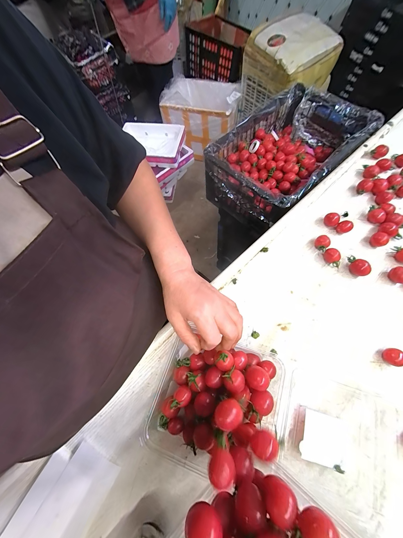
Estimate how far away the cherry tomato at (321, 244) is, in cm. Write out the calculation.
Opposite edges: (328, 236), (316, 249)
Real span ≈ 3.6 cm
Span in the image = sqrt((328 - 316)^2 + (249 - 236)^2) = 18 px
Focal length ≈ 200 px
Depth = focal length * real span / span in the image = 200 * 3.6 / 18 = 40.0 cm
